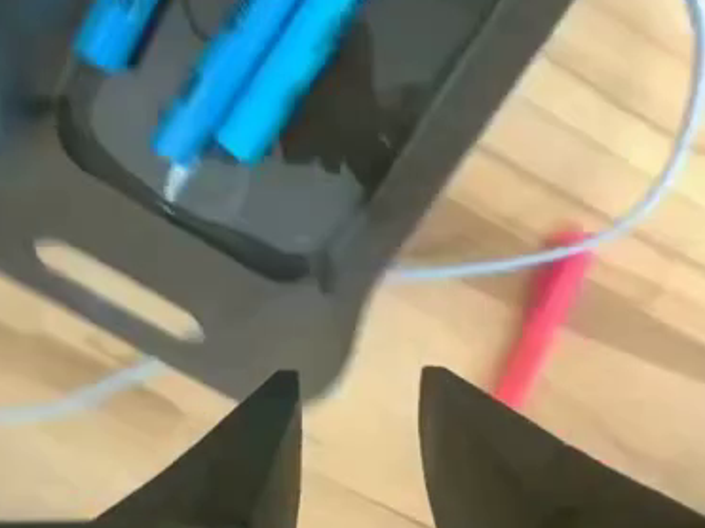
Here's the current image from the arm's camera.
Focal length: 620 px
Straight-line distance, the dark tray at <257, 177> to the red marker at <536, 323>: 5 in.
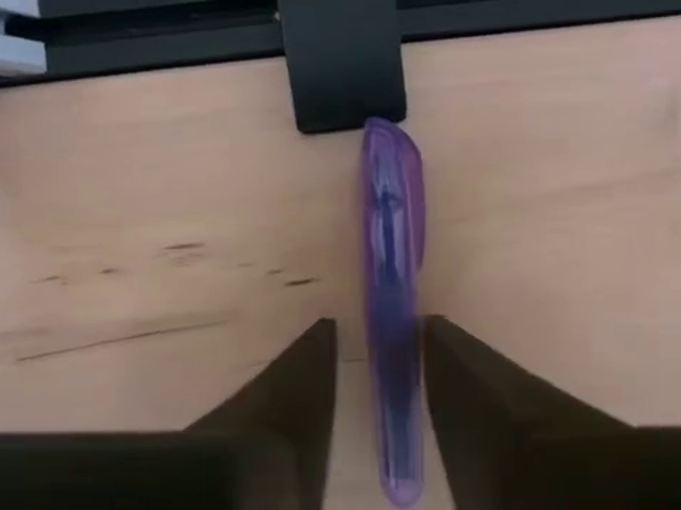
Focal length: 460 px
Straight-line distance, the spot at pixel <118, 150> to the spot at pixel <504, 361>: 4 in.
